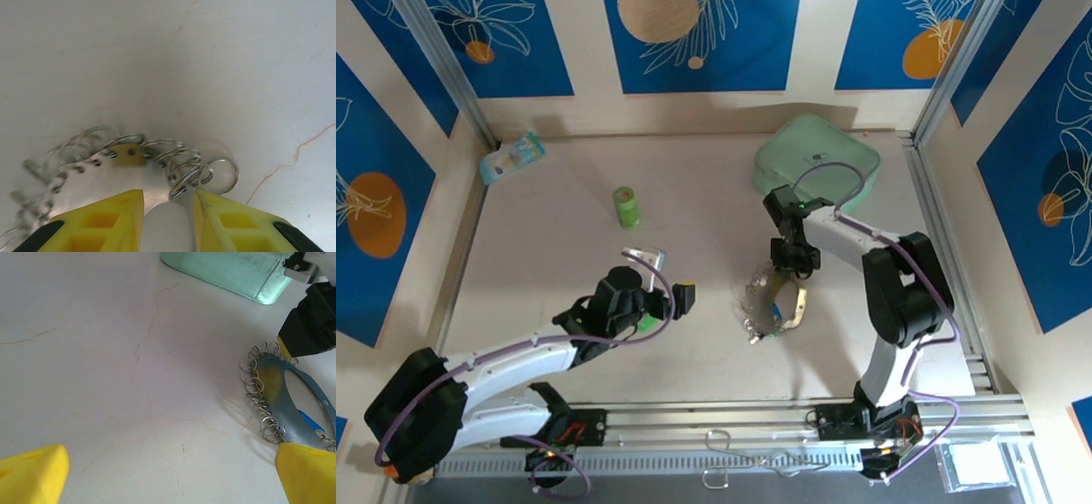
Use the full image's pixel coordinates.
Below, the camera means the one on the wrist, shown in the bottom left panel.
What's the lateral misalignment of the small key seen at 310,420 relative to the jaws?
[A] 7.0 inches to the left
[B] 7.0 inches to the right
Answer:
B
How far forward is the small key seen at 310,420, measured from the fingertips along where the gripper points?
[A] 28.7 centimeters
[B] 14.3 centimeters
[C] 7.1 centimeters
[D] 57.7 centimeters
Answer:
B
